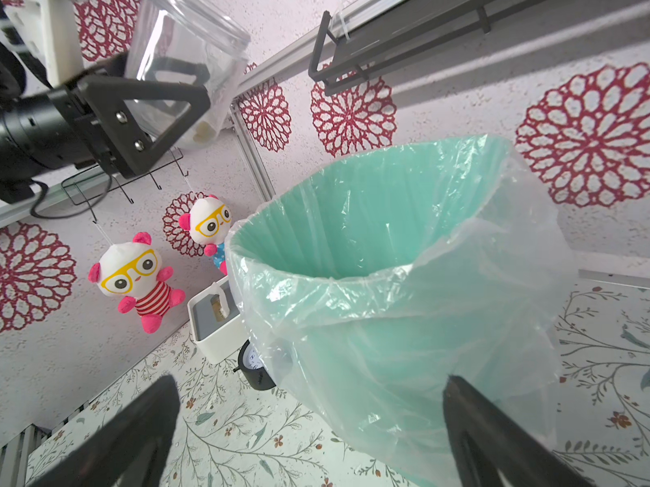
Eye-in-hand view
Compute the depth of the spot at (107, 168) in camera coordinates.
22.0 centimetres
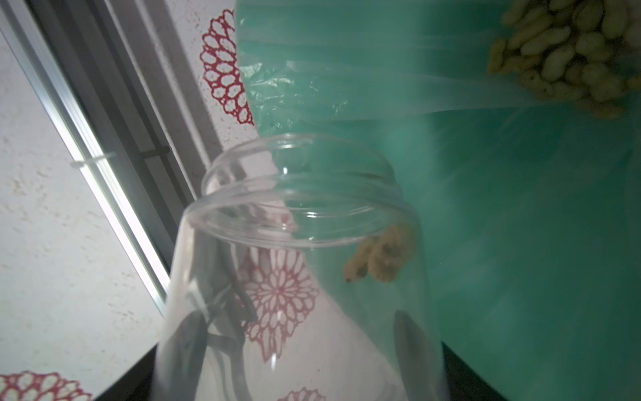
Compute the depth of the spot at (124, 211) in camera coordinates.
28.1 centimetres
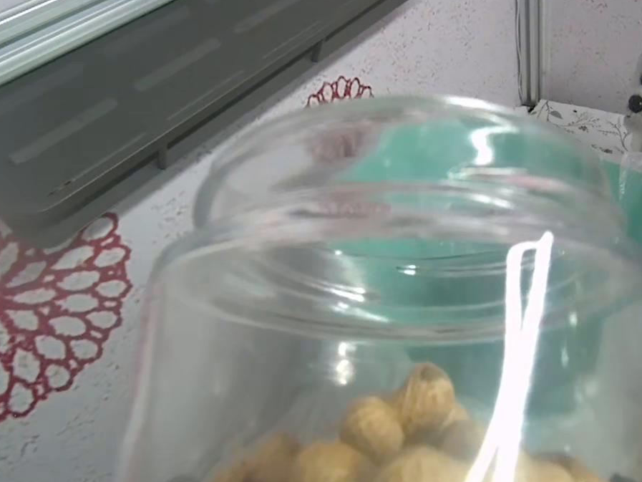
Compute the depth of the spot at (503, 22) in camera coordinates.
75.1 centimetres
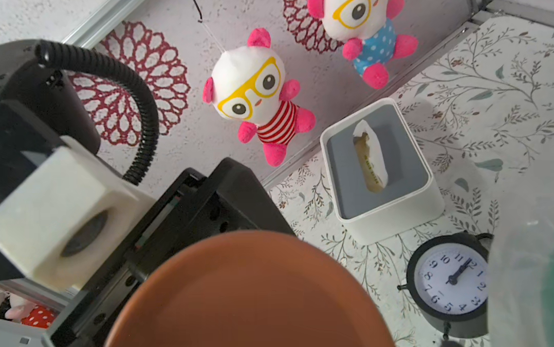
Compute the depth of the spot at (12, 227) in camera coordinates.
9.1 centimetres
